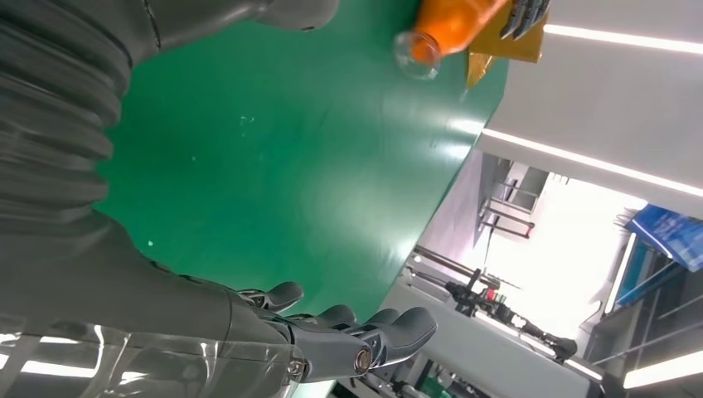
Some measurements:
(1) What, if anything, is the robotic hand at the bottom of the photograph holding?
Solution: The robotic hand at the bottom does not appear to be holding anything.
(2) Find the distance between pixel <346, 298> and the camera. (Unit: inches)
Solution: 25
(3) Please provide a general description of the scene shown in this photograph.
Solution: The photograph shows a smooth green surface seen at a tilted angle, with a dark grey robotic arm and hand in the foreground. An orange object with a clear, rounded end lies near the top edge beside a yellowish-brown item. Bright strip lights, pale panels and assorted equipment are visible in the background.
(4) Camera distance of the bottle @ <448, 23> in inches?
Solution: 18
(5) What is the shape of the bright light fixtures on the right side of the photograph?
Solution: Long, straight strips
